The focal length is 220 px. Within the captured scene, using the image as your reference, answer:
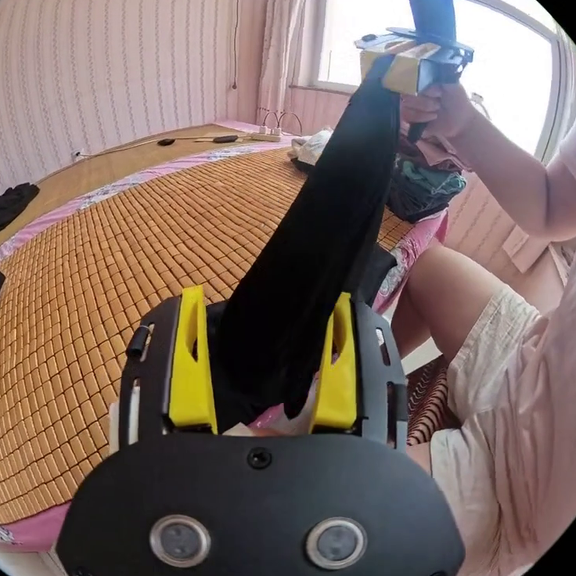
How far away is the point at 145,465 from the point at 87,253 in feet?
2.28

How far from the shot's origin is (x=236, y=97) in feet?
5.76

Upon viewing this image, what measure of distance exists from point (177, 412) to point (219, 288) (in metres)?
0.41

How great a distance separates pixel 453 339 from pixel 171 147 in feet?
5.54

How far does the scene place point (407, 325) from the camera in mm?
659

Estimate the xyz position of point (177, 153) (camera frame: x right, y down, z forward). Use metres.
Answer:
(-0.637, -0.795, 1.048)

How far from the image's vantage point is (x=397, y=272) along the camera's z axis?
1.961 ft

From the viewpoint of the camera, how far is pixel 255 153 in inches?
43.07

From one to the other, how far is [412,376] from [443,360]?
4.50 inches

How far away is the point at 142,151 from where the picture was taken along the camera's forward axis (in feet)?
3.65

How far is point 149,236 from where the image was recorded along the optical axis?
0.54m

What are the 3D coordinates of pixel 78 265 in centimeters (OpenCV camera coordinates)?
(-57.1, -6.1, 42.9)

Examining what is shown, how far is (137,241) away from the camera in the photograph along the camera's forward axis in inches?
20.59

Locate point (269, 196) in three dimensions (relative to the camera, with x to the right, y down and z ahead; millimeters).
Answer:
(-62, -331, 751)

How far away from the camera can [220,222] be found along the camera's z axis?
616 millimetres

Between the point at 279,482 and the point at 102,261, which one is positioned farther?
the point at 102,261

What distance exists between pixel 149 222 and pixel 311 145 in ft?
2.44

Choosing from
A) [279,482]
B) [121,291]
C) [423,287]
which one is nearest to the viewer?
[279,482]

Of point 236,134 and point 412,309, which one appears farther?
point 236,134

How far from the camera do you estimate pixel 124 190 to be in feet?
2.37

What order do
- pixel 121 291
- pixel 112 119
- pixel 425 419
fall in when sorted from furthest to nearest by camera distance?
pixel 112 119
pixel 121 291
pixel 425 419

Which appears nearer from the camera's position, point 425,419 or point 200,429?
point 200,429

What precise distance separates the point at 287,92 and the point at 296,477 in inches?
105.72
